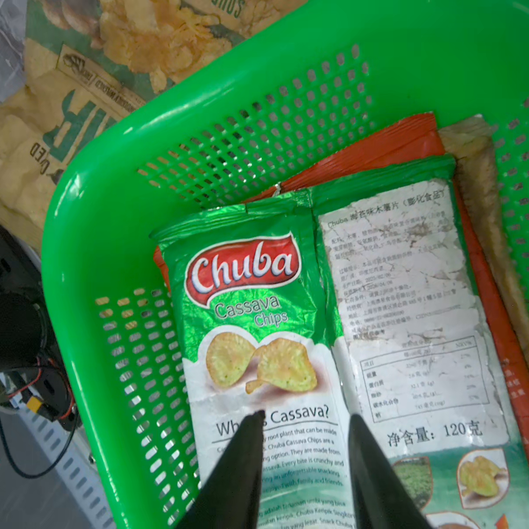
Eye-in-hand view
The sideways correction needed to align the end effector with the green basket @ (x=353, y=65) is 2cm right.
Ignoring sideways offset, the green basket @ (x=353, y=65) is ahead of the fingertips along the gripper's axis by 10cm.
